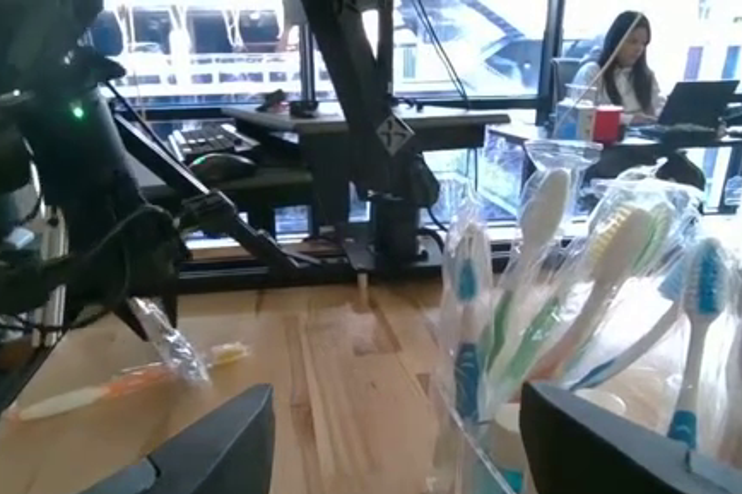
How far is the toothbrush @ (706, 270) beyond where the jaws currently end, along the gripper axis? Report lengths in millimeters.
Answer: 83 mm
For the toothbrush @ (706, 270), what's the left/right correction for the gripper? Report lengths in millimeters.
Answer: 109 mm to the right
